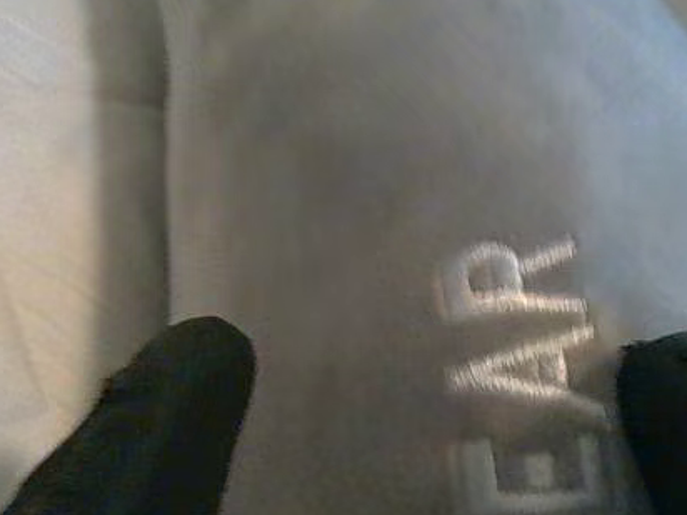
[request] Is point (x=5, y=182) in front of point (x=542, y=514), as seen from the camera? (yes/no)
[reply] No.
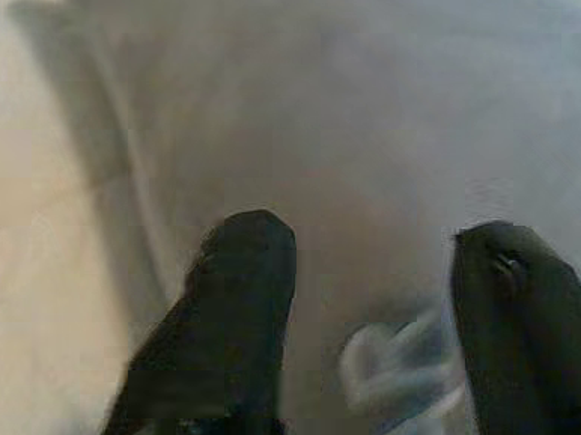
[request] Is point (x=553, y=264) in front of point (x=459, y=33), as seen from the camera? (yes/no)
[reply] Yes.
